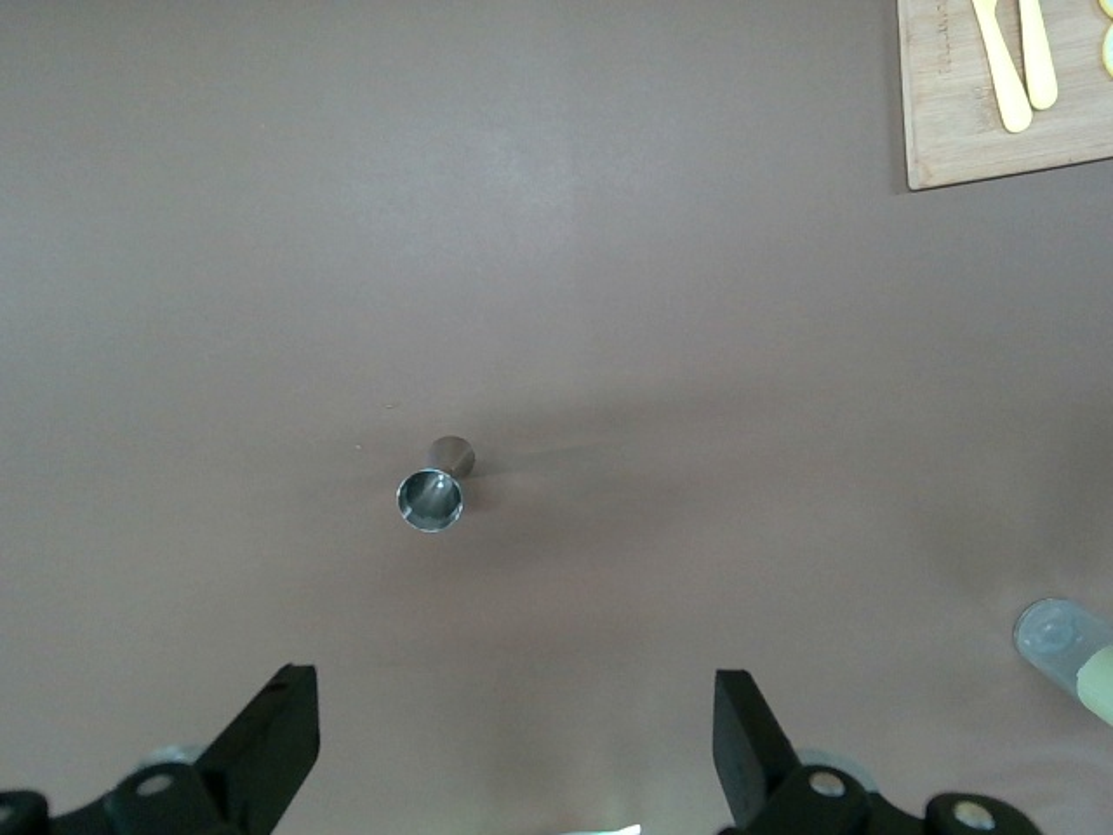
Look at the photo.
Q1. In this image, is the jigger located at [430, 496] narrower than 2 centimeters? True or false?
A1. False.

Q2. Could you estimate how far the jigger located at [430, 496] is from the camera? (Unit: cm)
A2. Roughly 51.9 centimeters from the viewpoint.

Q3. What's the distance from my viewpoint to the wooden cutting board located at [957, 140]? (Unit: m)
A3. Approximately 0.543 meters.

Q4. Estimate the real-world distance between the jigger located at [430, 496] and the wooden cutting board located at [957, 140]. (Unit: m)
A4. 0.511 meters or so.

